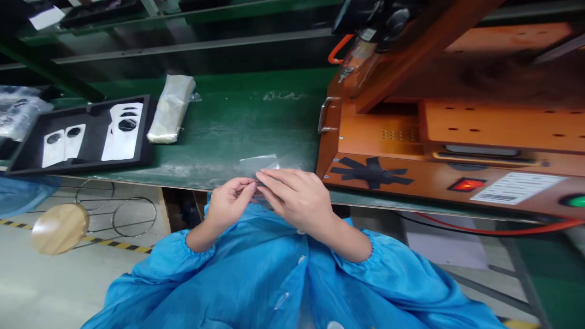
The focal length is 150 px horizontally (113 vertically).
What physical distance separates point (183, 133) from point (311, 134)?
34.4 centimetres

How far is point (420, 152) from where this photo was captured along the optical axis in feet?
0.987

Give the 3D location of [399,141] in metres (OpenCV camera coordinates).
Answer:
(0.151, -0.047, 0.302)

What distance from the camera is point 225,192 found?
22.5 centimetres

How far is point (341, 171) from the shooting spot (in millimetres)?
303

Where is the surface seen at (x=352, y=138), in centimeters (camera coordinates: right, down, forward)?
(8.8, -5.5, 29.1)

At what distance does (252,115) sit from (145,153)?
1.089 feet

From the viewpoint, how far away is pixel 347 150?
281 mm

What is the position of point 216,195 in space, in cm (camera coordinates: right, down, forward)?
(-12.2, 6.9, 22.0)

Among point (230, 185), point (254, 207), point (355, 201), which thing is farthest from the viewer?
point (254, 207)

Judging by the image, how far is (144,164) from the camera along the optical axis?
11.70 inches

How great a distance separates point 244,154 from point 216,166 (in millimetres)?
81

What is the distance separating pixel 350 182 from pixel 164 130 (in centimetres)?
44.2

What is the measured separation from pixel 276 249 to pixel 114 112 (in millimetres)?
620

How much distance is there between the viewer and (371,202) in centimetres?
37.7

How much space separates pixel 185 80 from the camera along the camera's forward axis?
0.368m

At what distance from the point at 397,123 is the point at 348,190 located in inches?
7.41

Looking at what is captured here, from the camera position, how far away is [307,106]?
17.00 inches

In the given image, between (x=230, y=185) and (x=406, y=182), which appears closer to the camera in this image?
(x=230, y=185)

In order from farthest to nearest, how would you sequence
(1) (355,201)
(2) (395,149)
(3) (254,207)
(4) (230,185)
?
(3) (254,207) > (1) (355,201) > (2) (395,149) > (4) (230,185)

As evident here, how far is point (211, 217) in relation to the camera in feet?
0.709

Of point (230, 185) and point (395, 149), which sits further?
point (395, 149)
